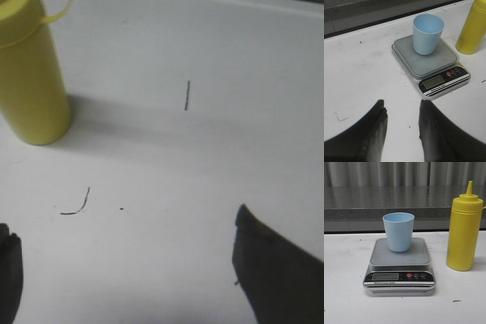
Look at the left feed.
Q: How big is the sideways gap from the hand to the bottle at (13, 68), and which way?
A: 7.3 cm to the left
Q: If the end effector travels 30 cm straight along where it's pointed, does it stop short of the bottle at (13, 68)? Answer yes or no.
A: no
